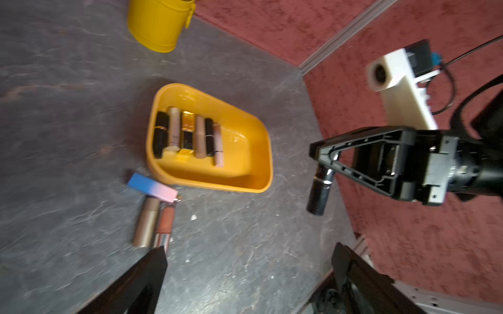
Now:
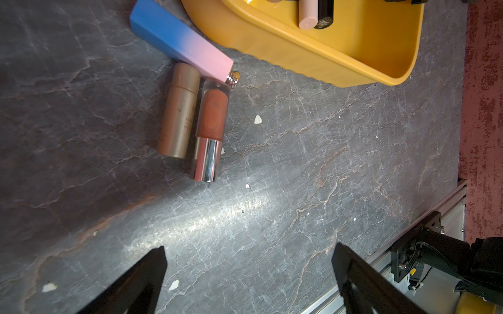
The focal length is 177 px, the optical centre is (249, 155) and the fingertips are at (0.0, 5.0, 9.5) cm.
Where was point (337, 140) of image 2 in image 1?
[248, 221]
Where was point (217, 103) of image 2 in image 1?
[168, 214]
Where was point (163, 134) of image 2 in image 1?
[137, 235]
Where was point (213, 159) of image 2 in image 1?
[165, 245]
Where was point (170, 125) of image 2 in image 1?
[141, 230]
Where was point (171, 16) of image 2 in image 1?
[146, 178]
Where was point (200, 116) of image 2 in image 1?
[158, 222]
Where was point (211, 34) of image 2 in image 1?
[164, 180]
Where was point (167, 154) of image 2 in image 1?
[138, 246]
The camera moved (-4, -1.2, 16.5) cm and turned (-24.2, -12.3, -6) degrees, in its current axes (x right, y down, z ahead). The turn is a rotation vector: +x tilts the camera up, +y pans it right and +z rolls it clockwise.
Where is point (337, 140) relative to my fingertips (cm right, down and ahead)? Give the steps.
Same point in image 1: (248, 221)
Lens distortion: small
Corrected for the turn = (248, 221) rotated by (24.2, 12.3, 6) degrees = (283, 145)
Disparity in x = 283 − 337 = -54 px
Pixels from centre = 283 − 249 = 34 px
Depth = (focal length × move right − pixels from centre × move ahead) / disparity = (177 × (-4) − 34 × 16.5) / (-54) = (-708 − 561) / (-54) = -1269 / (-54) = 23.5 cm
Right of the camera = (x − centre x) × depth / focal length = (337 − 249) × 23.5 / 177 = 11.7 cm
Down from the camera = (y − centre y) × depth / focal length = (140 − 155) × 23.5 / 177 = -2.0 cm
From the fingertips = (right, down, depth) − fingertips = (11.7, -2.0, 23.5) − (0.0, 5.0, 9.5) = (11.7, -7.0, 14.0) cm
Between the fingers? no
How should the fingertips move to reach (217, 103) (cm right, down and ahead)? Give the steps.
Same point in image 1: (168, 214)
Lens distortion: small, but non-square pixels can throw off triangulation
Estimated depth ≈ 14.2 cm
Right of the camera ≈ -2.6 cm
Down from the camera ≈ -3.9 cm
From the fingertips = (right, down, depth) − fingertips = (-2.6, -3.9, 14.2) − (0.0, 5.0, 9.5) = (-2.6, -8.9, 4.7) cm
Between the fingers? no
